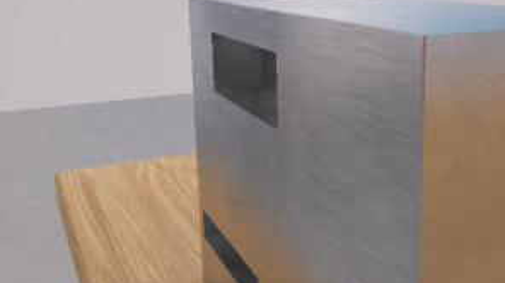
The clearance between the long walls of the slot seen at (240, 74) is 3cm.
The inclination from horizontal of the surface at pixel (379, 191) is 90°.
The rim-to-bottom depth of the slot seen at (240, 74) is 2cm.
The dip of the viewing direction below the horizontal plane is 16°.
